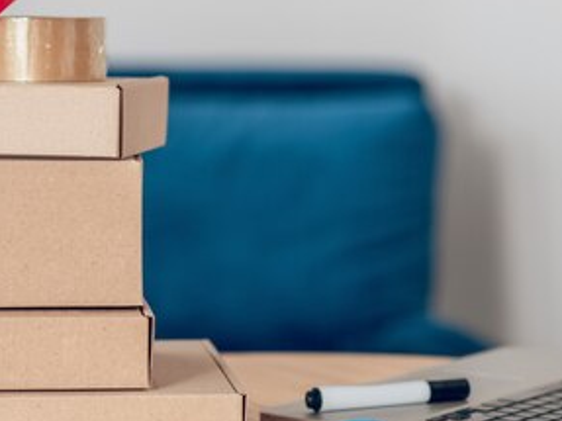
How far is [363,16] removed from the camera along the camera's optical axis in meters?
2.68

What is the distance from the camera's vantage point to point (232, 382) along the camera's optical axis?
3.65 ft

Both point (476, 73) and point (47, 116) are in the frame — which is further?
point (476, 73)

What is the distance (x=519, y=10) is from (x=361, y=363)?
1231 millimetres

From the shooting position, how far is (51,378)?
1.07 meters

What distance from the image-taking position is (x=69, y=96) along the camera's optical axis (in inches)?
41.5

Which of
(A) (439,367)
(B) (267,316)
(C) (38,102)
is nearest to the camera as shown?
(C) (38,102)

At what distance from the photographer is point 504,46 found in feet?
8.79

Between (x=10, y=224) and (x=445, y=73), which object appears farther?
(x=445, y=73)

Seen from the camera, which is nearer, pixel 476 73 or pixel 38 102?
pixel 38 102

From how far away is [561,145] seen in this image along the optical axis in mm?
2676

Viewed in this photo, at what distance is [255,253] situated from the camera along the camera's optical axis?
2.33 meters

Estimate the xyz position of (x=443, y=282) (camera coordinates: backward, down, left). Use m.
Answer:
(-2.76, 0.13, -0.28)

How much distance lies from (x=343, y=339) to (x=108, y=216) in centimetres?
131

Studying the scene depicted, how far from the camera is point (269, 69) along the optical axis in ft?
8.00

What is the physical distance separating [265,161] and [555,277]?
0.64 m

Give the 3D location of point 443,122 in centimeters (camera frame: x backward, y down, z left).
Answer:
(-271, -15, -28)

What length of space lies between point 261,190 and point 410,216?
0.23 meters

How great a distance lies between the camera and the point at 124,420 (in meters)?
1.07

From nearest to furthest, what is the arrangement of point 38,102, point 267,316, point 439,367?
point 38,102 < point 439,367 < point 267,316

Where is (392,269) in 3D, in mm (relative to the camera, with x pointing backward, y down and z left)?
(-2373, 88, -166)

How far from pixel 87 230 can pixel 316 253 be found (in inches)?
50.5

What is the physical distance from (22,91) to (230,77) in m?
1.37
